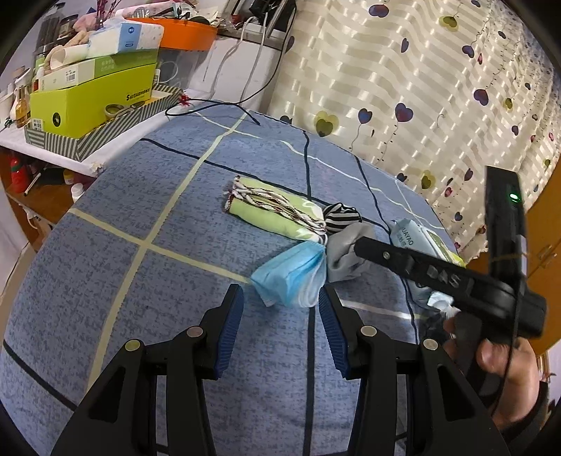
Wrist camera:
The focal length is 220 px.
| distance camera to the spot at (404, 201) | 52.4 centimetres. |
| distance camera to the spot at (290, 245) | 24.0 centimetres. |
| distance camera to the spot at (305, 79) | 46.0 centimetres. |
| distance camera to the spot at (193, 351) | 6.8 centimetres. |
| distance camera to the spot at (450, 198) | 74.0 centimetres. |
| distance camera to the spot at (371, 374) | 5.5 centimetres. |
